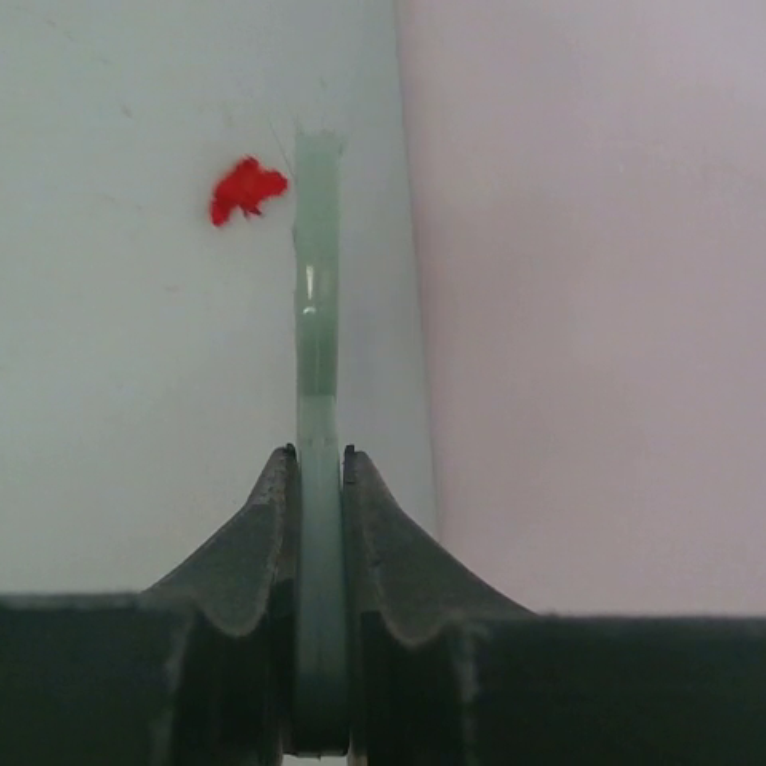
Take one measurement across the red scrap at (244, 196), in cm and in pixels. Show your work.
True size ≈ 3.3 cm
Endpoints: (224, 175), (260, 212)
Apparent size = √((260 - 224)² + (212 - 175)²) = 52 px
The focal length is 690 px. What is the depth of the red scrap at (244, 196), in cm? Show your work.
Distance from the camera = focal length × true size / apparent size = 690 × 3.3 / 52 = 43.8 cm
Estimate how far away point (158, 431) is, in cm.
43.0
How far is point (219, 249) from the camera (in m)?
0.45
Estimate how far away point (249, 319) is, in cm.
47.0
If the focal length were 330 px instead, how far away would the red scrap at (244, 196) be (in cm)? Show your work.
Distance from the camera = focal length × true size / apparent size = 330 × 3.3 / 52 = 20.9 cm
